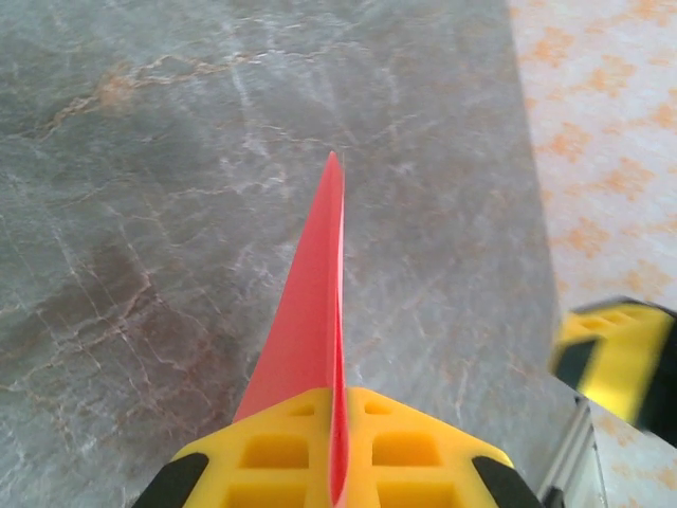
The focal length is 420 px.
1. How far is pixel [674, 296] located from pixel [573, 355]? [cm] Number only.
49.4
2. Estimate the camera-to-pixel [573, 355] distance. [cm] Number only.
18.6
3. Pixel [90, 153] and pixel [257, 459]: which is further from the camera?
pixel [90, 153]
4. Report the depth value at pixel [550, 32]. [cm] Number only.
60.7
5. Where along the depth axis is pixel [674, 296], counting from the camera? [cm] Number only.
54.4
